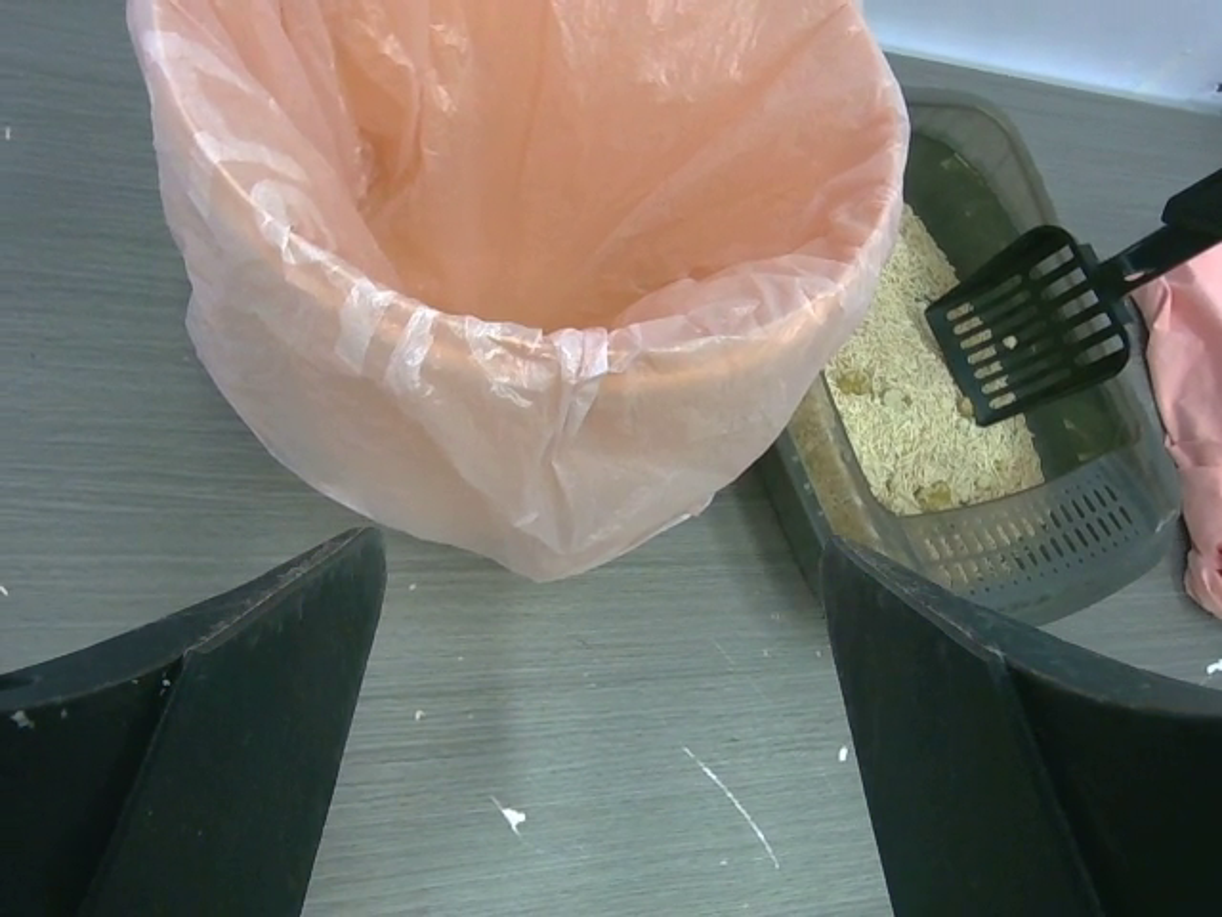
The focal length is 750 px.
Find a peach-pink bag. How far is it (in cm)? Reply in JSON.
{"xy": [531, 258], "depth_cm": 40.2}
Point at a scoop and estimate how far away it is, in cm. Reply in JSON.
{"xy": [1028, 333], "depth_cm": 47.6}
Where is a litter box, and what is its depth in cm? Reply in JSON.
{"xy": [1041, 553], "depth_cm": 41.7}
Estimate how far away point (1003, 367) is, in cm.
49.4
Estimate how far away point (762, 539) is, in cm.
46.1
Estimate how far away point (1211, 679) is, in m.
0.51
